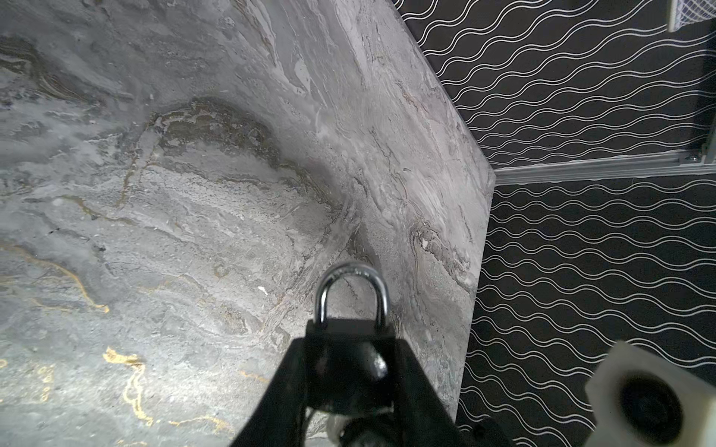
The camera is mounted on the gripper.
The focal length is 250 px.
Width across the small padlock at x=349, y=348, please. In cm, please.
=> 3.1 cm or so.
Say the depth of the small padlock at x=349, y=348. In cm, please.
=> It's 8.4 cm away.
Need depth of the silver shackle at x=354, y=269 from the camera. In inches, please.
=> It's roughly 3.5 in from the lens.
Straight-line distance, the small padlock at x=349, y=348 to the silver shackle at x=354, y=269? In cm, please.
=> About 2.5 cm apart.
